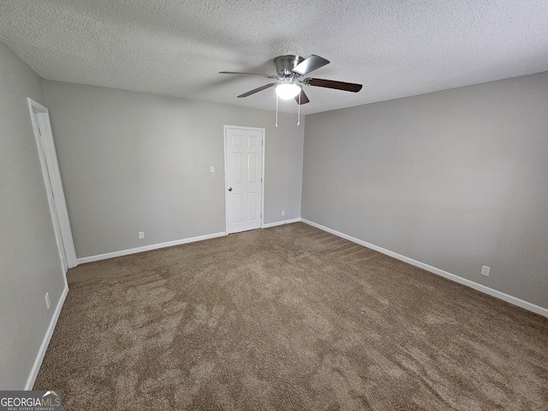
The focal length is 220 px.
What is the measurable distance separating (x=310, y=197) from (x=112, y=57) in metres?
3.98

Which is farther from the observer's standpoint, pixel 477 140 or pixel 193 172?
pixel 193 172

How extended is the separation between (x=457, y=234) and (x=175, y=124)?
433cm

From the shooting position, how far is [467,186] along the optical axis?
2775 millimetres

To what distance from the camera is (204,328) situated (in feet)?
6.92

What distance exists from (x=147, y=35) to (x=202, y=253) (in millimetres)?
2846

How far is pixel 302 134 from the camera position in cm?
500

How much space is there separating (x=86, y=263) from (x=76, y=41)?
2841 millimetres

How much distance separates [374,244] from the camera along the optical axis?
391 centimetres

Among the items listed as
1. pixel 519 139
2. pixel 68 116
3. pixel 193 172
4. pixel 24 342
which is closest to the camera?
pixel 24 342

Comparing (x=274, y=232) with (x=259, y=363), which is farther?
(x=274, y=232)

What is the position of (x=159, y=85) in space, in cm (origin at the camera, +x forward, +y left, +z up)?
(288, 146, 154)

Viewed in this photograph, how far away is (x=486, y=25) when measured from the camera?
4.70 ft

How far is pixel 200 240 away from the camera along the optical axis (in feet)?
13.7

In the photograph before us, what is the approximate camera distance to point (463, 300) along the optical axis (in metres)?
2.58

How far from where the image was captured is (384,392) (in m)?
1.57

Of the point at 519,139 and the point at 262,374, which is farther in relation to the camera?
the point at 519,139

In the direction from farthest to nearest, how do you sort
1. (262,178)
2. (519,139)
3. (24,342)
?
(262,178)
(519,139)
(24,342)

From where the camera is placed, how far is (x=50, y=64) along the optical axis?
7.28 feet

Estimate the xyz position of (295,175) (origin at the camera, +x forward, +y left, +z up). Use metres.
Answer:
(5.14, -0.50, 0.68)

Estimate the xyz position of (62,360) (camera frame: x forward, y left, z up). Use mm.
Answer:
(1762, 1654, -1211)

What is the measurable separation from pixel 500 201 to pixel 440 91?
152 cm

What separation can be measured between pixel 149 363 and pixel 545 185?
13.2 ft
